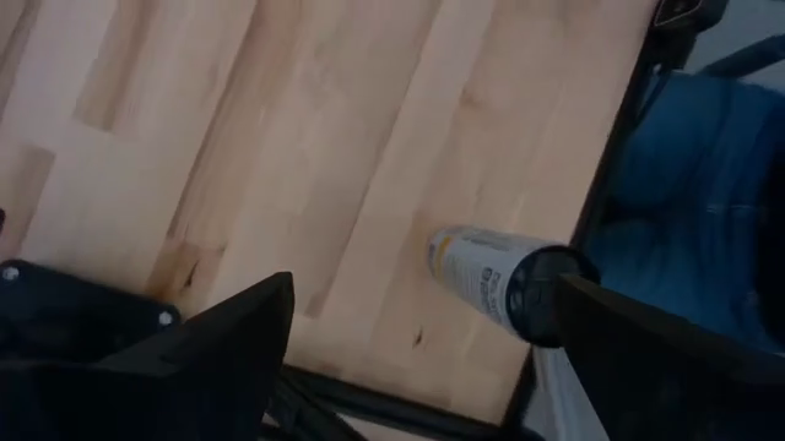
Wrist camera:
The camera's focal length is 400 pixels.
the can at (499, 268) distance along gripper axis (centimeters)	9.9
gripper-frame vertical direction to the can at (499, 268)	down
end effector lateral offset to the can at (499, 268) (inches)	right by 1.8
